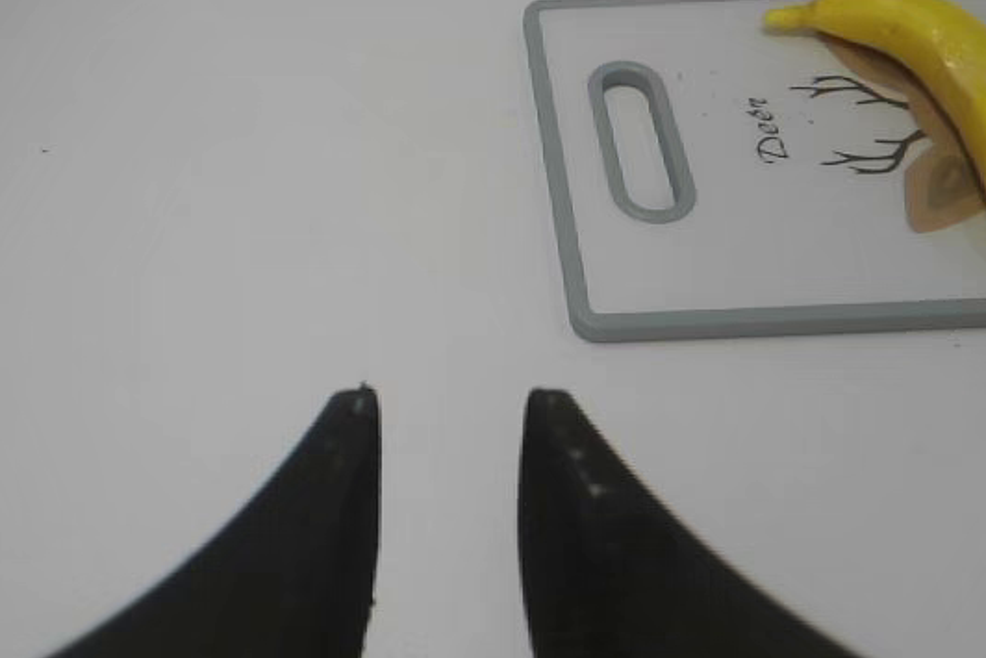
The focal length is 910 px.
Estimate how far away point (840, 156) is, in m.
0.444
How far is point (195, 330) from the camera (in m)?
0.394
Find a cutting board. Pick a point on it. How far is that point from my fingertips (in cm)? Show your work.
Where the fingertips would meet: pixel (450, 466), depth: about 12.0 cm
Cutting board: pixel (751, 182), depth: about 43.5 cm
Ahead = object depth - fingertip depth = 43.5 - 12.0 = 31.5 cm
Right of the fingertips: about 14.9 cm
Down from the fingertips: about -5.0 cm
Straight-line distance = sqrt(ahead^2 + right^2 + down^2) = sqrt(31.5^2 + 14.9^2 + (-5.0)^2) = 35.2 cm
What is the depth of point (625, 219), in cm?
42.4
